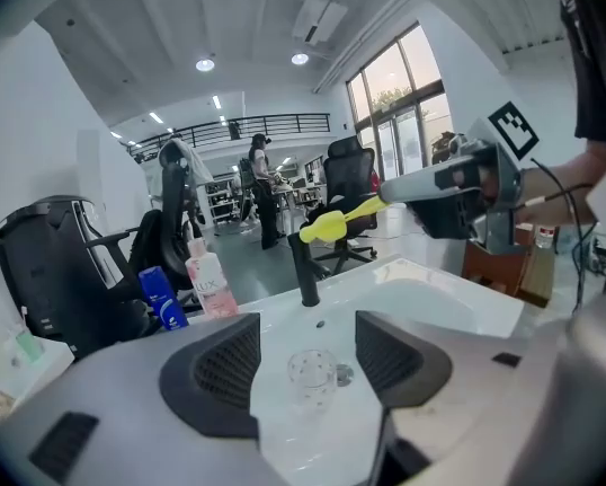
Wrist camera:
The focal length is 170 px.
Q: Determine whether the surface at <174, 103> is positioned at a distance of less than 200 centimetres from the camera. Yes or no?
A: No
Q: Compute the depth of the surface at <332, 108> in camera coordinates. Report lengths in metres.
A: 4.966 metres
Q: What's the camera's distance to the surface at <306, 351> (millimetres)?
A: 343 millimetres
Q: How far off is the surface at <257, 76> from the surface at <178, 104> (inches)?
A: 108.7 inches
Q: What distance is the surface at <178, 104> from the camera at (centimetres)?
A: 368.7 centimetres
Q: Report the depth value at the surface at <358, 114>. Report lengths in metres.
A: 4.379 metres
